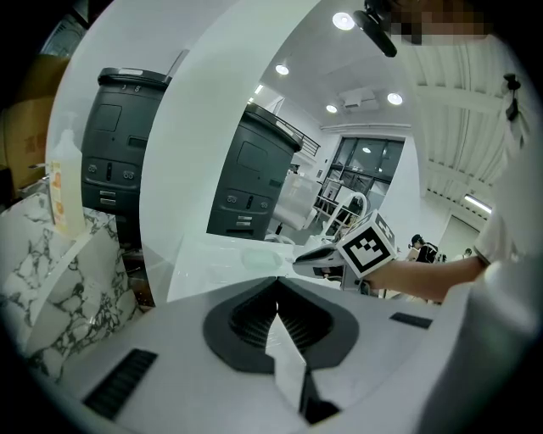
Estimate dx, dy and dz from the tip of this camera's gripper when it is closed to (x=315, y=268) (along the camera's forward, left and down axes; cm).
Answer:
(11.4, -7.0, 4.6)

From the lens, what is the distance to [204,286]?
0.240m

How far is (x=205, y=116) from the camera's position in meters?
0.246

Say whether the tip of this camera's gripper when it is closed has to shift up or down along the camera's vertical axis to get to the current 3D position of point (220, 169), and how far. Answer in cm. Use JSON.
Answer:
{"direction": "up", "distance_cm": 17.9}

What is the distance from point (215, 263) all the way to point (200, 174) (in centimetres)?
24.6

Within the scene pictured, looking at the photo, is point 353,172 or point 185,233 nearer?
point 185,233

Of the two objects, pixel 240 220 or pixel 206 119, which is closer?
pixel 206 119

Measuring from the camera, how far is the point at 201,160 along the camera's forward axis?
0.957 feet

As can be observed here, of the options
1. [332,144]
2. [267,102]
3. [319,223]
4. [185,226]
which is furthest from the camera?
[332,144]

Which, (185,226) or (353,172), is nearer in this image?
(185,226)

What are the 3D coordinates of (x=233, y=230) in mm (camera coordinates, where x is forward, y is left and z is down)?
(774, 251, 96)

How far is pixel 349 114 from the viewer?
4433mm

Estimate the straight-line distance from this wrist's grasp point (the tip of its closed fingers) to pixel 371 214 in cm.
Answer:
16.5

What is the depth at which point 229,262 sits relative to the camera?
1.136ft

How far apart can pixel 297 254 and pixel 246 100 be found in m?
0.565

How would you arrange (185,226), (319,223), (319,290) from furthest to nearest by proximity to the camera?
(319,223), (185,226), (319,290)

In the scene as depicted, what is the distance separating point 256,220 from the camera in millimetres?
860

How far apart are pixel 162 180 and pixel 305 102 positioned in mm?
6933

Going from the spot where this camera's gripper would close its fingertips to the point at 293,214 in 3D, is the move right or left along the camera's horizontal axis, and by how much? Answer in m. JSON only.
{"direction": "right", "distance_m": 0.203}

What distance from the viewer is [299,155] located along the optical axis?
6.350m

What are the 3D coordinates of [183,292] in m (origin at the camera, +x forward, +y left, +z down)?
(0.196, 0.175, 0.149)

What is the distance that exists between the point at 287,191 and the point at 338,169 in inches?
226.11

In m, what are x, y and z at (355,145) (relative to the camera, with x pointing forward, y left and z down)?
(5.223, -4.061, -3.493)

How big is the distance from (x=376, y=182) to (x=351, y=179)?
117.0 cm

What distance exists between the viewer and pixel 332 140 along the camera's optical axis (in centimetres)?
596.2

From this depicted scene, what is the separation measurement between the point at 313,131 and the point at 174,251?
7606 mm

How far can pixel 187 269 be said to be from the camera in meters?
0.249
